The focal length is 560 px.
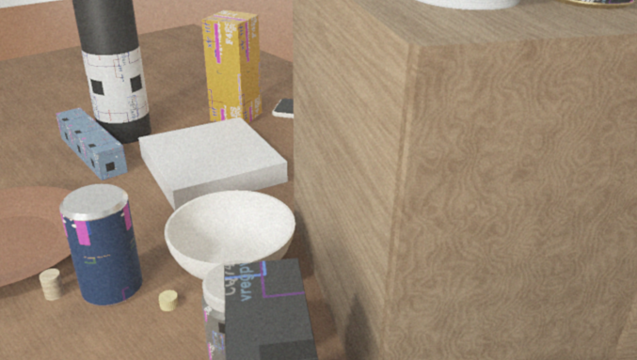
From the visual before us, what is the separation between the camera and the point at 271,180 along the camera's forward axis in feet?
2.76

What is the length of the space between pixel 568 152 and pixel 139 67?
0.73m

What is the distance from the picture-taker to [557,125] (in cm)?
37.4

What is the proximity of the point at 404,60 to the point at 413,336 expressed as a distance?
0.746 ft

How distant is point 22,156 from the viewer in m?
0.92

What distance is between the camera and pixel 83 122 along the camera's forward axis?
0.92 meters

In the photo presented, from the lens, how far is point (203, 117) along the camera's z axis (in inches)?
41.61

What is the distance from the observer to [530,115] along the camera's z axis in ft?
1.19

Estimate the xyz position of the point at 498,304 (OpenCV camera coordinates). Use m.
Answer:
(0.146, 0.101, 0.452)

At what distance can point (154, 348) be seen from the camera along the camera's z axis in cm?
57.5

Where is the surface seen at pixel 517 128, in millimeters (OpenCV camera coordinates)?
(132, -34, 366)

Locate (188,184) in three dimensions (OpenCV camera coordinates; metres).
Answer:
(-0.179, 0.006, 0.778)

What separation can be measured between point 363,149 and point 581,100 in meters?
0.16

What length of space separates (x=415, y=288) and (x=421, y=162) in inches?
4.29

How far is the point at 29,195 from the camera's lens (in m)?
0.79

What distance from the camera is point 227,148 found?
87.3cm
